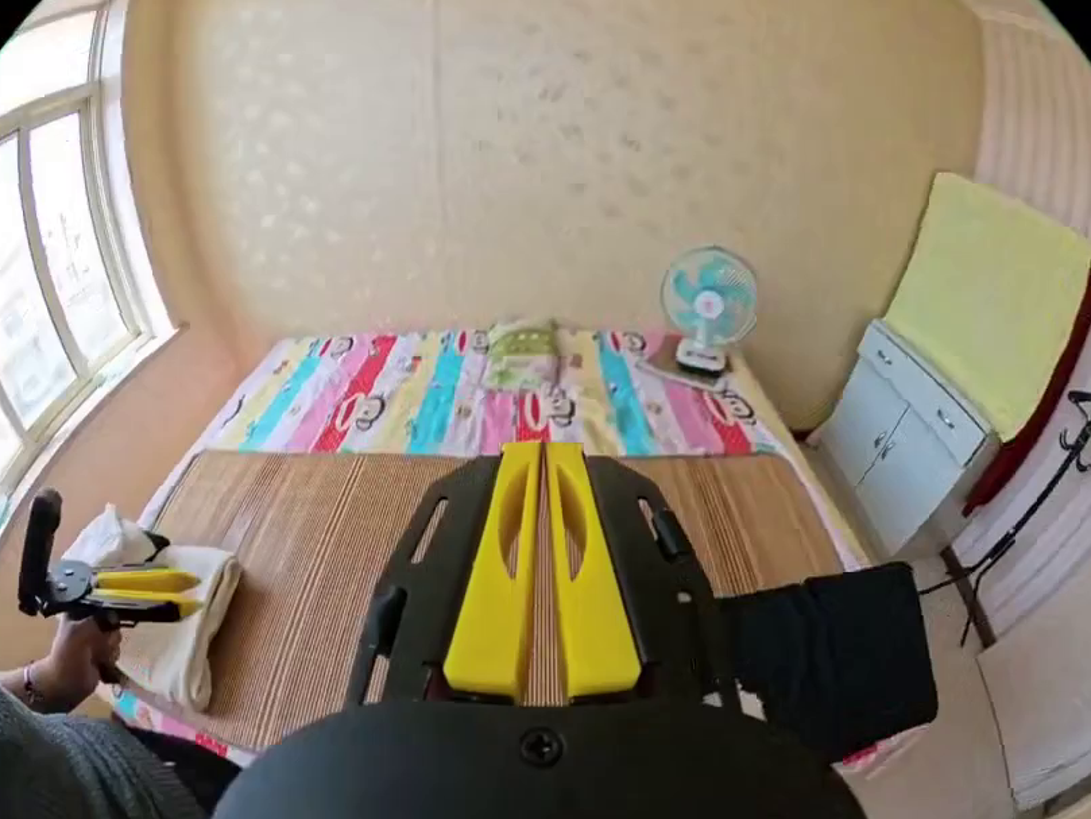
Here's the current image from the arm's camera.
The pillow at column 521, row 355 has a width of 0.3 metres.
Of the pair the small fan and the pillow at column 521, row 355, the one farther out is the pillow.
